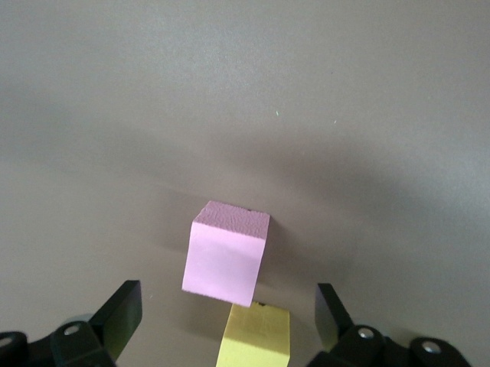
The yellow block located at (x=256, y=338): left or right of the hand? right
up or down, end-effector frame, gripper line to the pink block located at (x=228, y=233), how far
Use meters. Leave out the unit. Use signs: + is down. -0.019
Which direction and how far sideways to align the fingertips with the pink block located at (x=228, y=233)? Use meters. Leave out the unit. Positive means left. 0.005
What forward distance along the gripper's pointing direction separates the fingertips from the pink block located at (x=228, y=233)? Use meters. Leave out the unit. 0.072
Vertically, in the tool's frame, how far is it from the tool tip's line to the yellow block located at (x=256, y=338)? Use meters. Leave out the unit. Use signs: + is down. 0.080
How far ahead along the tool axis is the yellow block located at (x=256, y=338) from the TCP? Use meters. Leave out the unit. 0.090
